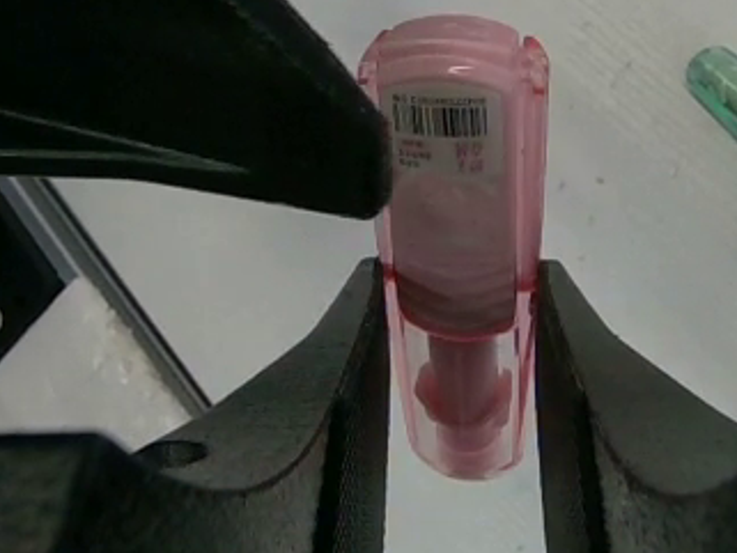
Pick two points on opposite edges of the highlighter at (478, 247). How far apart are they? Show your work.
Real span: about 2.4 cm
Edge pixels: (379, 247), (538, 247)
Apparent span = 538 - 379 = 159 px
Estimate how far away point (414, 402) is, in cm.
15.3
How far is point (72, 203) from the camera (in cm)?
43.7
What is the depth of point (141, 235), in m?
0.421
